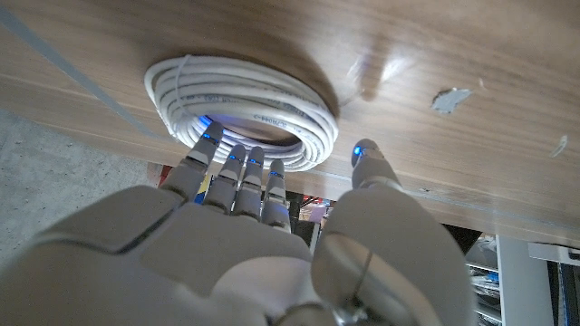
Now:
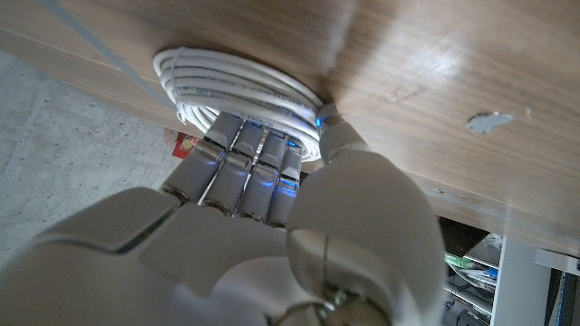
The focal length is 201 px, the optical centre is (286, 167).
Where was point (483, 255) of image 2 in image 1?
[481, 260]
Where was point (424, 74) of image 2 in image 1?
[384, 57]
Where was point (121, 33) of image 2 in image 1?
[96, 55]
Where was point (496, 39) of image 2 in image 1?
[437, 10]
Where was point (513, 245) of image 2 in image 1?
[506, 242]
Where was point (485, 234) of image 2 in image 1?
[477, 233]
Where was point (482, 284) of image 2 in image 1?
[486, 291]
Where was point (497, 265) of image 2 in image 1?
[496, 268]
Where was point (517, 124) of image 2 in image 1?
[475, 98]
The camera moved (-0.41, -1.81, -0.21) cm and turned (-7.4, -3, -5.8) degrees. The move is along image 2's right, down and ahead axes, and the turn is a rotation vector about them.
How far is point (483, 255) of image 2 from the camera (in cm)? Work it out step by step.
Match in image 1: (481, 260)
Lens distortion: small, but non-square pixels can throw off triangulation
Depth by eye ≈ 167.0 cm
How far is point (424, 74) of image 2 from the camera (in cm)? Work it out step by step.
Match in image 1: (384, 57)
Lens distortion: small, but non-square pixels can throw off triangulation
Depth by eye ≈ 9.2 cm
